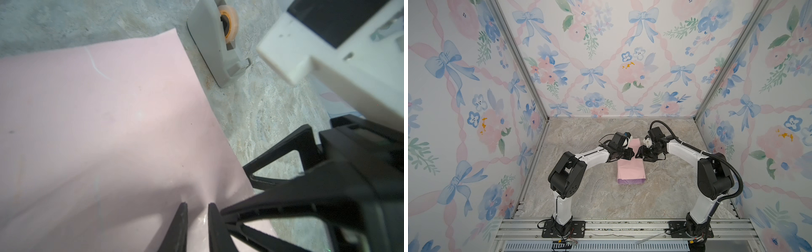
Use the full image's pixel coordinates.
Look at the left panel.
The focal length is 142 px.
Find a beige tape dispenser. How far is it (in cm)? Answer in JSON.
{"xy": [210, 43], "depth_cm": 21.4}
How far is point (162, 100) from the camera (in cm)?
10.1
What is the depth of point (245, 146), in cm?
24.4
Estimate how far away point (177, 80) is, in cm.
10.9
